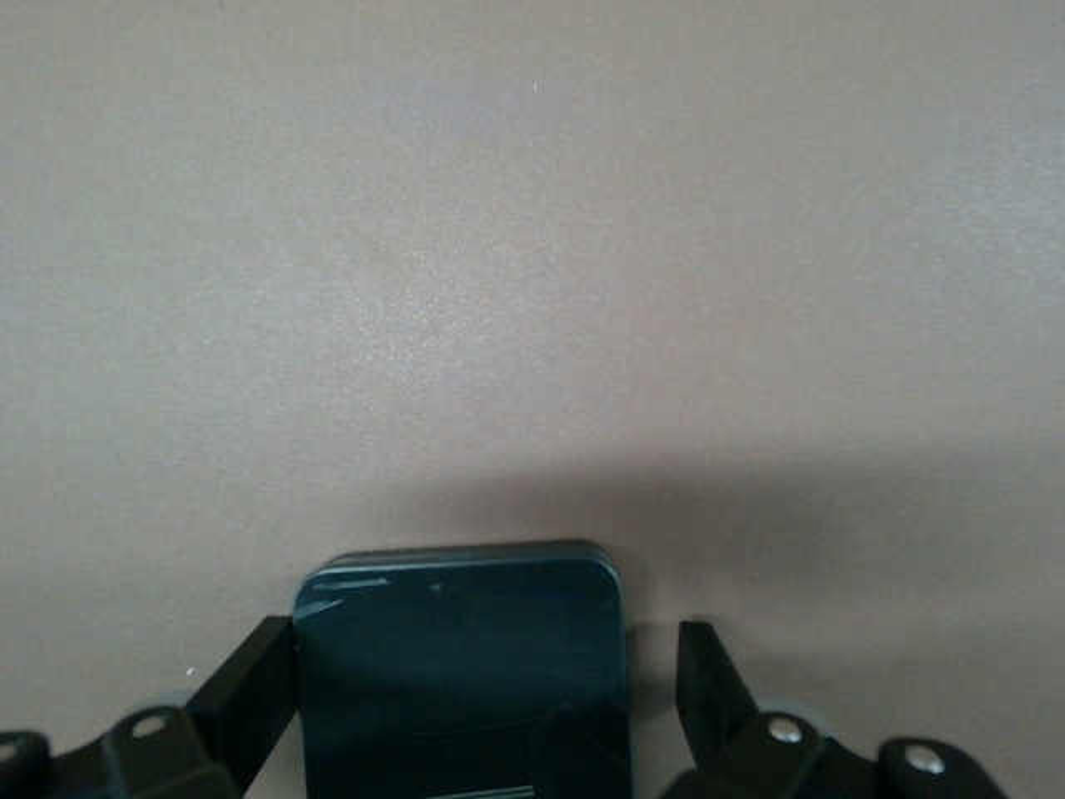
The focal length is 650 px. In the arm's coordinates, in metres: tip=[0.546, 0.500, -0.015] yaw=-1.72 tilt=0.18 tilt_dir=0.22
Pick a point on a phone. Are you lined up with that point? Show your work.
Phone: pixel (465, 676)
Where the gripper would land: (494, 636)
Error right in the image ~ -0.004 m
Error up in the image ~ -0.001 m
Image right, in the arm's axes = (cos(yaw), sin(yaw)) = (cos(-1.72), sin(-1.72)) = (-0.149, -0.989)
Image up, in the arm's axes = (-sin(yaw), cos(yaw)) = (0.989, -0.149)
Move = error right * image right + error up * image up = -0.004 * (-0.149, -0.989) + (-0.001) * (0.989, -0.149) = (0.000, 0.004) m
Goal = tip + move = (0.546, 0.500) + (0.000, 0.004) = (0.546, 0.504) m
Distance to move = sqrt(0.000**2 + 0.004**2) = 0.004 m
Lined up (within 0.02 m)? 0.004 < 0.02, so yes
